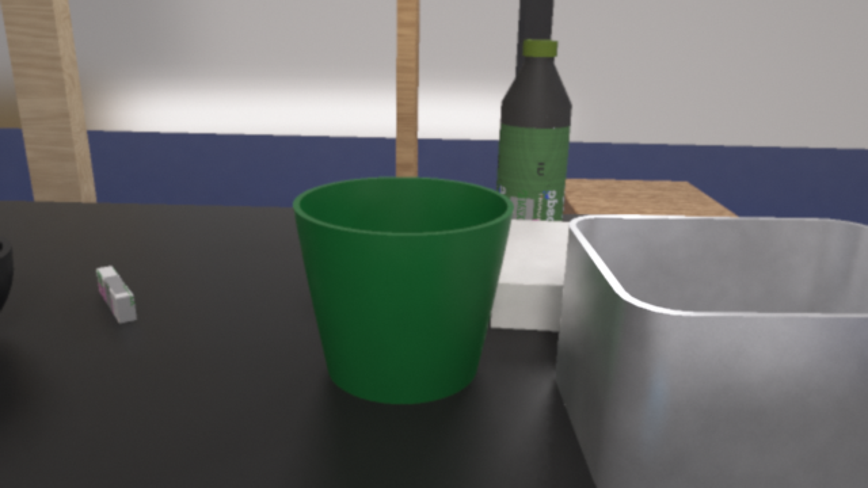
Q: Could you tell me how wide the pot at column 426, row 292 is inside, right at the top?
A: 11.3 cm
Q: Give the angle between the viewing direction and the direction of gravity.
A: 71 deg
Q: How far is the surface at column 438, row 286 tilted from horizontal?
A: 82 deg
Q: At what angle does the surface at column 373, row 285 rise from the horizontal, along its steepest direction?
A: 82 deg
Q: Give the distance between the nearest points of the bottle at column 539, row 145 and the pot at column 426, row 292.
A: 18.7 cm
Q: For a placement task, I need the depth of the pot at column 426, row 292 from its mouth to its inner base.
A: 9.7 cm
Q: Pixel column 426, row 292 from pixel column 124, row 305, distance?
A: 22.8 cm
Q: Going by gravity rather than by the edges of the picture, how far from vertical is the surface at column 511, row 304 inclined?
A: 0 deg
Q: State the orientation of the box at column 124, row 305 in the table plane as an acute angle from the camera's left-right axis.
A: 54 deg
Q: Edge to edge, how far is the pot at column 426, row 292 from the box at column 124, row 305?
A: 13.6 cm
